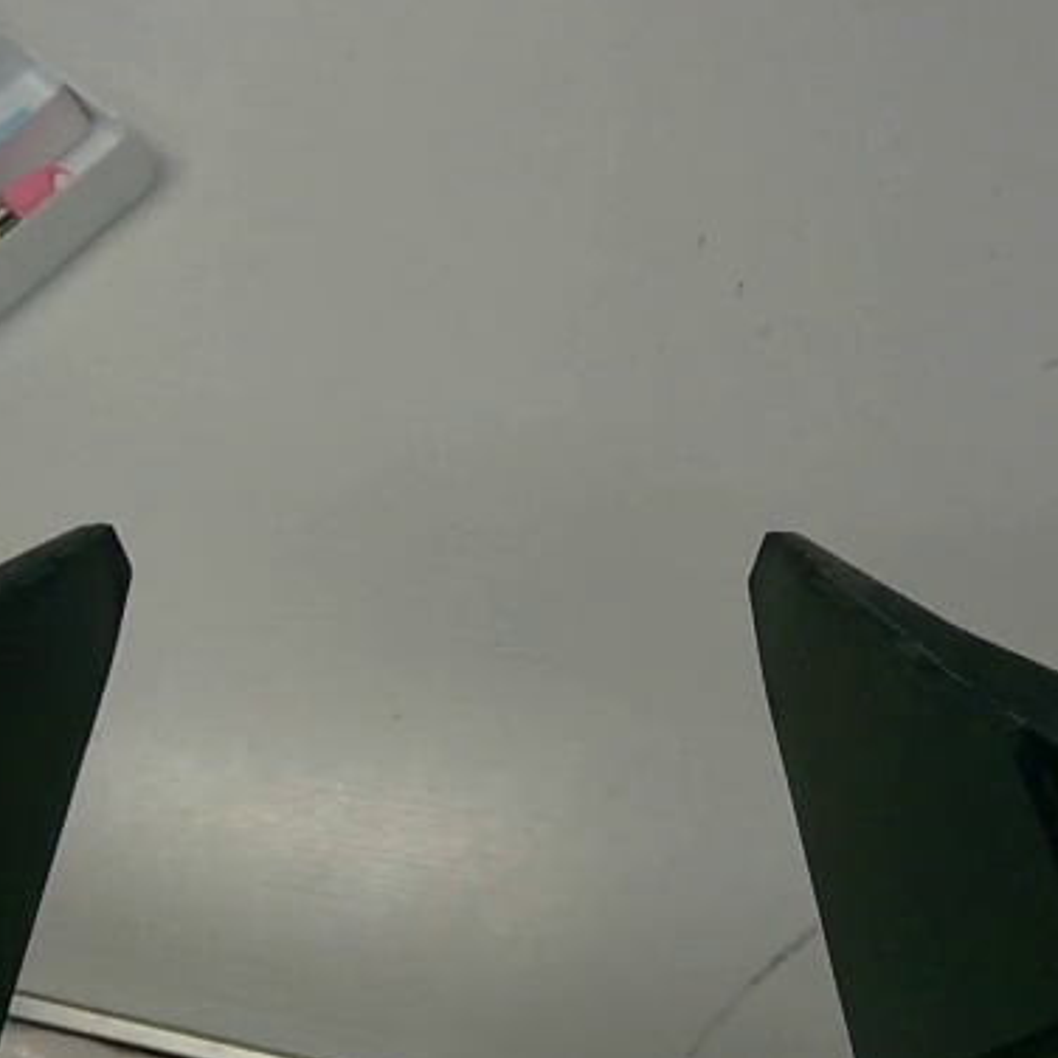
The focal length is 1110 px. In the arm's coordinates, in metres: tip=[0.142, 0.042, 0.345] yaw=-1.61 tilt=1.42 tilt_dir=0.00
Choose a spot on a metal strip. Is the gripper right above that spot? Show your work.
Metal strip: pixel (52, 1014)
Spot straight below the gripper: (671, 894)
Offset right in the image ~ -0.258 m
Offset up in the image ~ -0.042 m
Image right, in the arm's axes = (cos(yaw), sin(yaw)) = (cos(-1.61), sin(-1.61)) = (-0.039, -0.999)
Image up, in the arm's axes = (-sin(yaw), cos(yaw)) = (0.999, -0.039)
Move = offset right * image right + offset up * image up = -0.258 * (-0.039, -0.999) + (-0.042) * (0.999, -0.039) = (-0.032, 0.259) m
Goal = tip + move = (0.142, 0.042) + (-0.032, 0.259) = (0.110, 0.301) m
Distance to move = sqrt((-0.032)**2 + 0.259**2) = 0.261 m
Lined up (within 0.02 m)? 0.261 >= 0.02, so no
